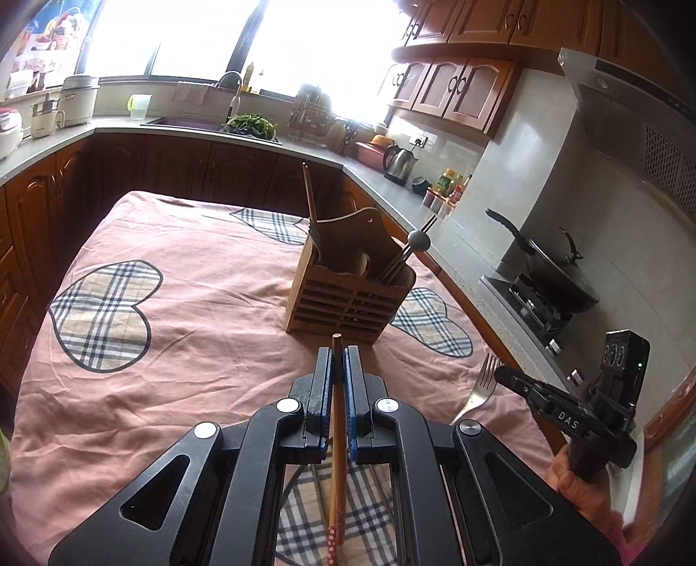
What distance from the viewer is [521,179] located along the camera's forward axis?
0.774 meters

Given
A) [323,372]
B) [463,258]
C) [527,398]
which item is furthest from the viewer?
[463,258]

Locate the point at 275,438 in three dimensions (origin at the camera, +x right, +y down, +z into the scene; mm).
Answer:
(-17, 44, 67)

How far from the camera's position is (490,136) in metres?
0.866

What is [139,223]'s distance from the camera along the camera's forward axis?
42.4 cm

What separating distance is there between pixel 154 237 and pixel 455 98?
1364 millimetres

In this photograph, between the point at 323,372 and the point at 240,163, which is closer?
the point at 323,372

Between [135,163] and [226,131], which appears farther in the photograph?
[226,131]

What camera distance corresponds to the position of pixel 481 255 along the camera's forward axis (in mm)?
941

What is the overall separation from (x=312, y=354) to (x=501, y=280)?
755 millimetres

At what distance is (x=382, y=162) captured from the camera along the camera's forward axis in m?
1.622

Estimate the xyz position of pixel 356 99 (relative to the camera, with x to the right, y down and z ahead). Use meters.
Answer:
(0.178, -1.509, 1.791)

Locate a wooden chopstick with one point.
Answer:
(336, 435)

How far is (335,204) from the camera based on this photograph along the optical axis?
55.66 inches

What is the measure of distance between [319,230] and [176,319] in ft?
0.732

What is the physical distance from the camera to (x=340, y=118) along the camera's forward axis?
156.8 centimetres

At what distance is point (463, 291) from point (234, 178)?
1200mm

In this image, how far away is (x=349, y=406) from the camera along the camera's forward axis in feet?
0.269
